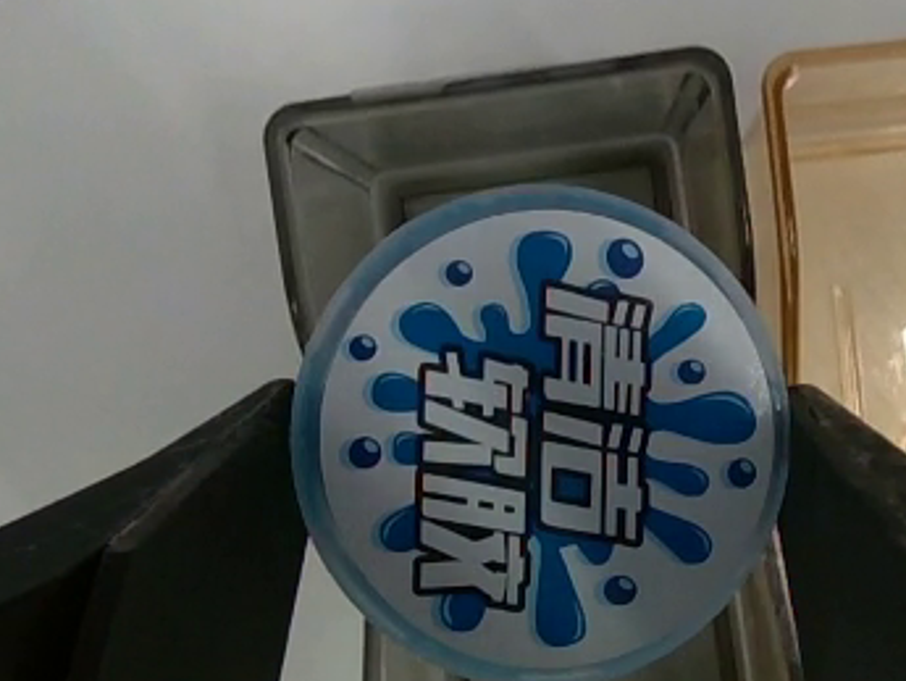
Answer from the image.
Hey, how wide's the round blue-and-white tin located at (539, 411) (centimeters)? 6 centimeters
